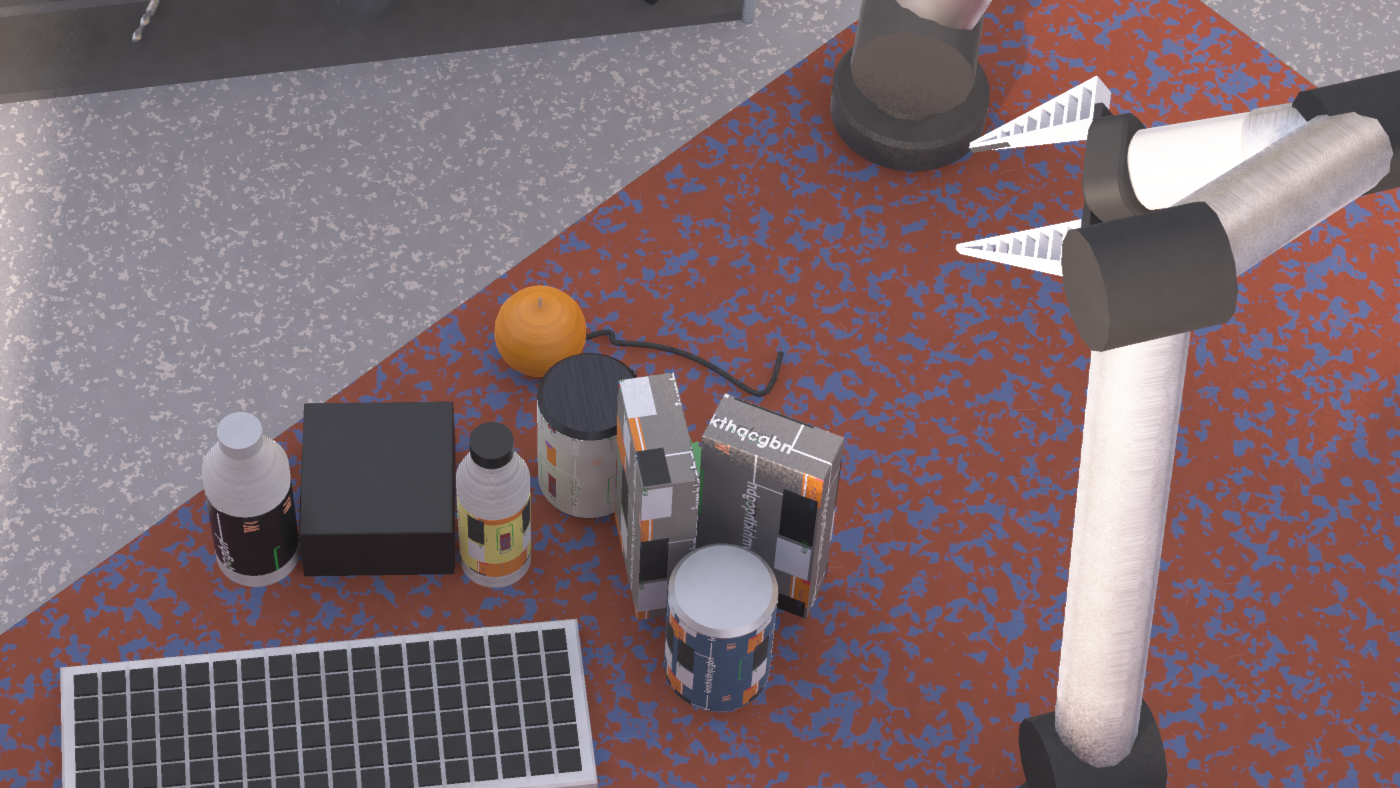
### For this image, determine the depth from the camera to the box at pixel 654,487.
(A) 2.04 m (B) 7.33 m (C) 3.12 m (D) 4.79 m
(A)

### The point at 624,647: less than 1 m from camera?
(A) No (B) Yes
(A)

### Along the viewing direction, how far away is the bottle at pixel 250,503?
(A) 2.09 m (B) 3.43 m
(A)

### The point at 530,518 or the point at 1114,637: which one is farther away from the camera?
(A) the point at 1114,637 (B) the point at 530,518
(B)

